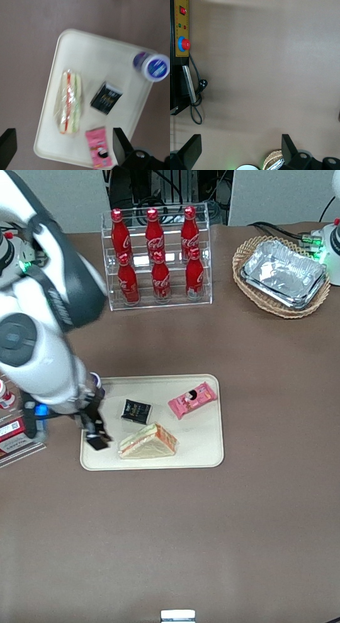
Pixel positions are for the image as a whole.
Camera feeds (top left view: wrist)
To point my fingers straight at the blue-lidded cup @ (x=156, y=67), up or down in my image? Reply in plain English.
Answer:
In the wrist camera frame, the gripper points at the blue-lidded cup @ (x=156, y=67) by going up.
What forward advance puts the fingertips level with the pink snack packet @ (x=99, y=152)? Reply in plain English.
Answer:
The approach-axis offset between the TCP and the pink snack packet @ (x=99, y=152) is 29.2 cm.
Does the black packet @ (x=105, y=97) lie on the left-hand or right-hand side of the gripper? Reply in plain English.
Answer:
In this image, the black packet @ (x=105, y=97) sits on the gripper's right.
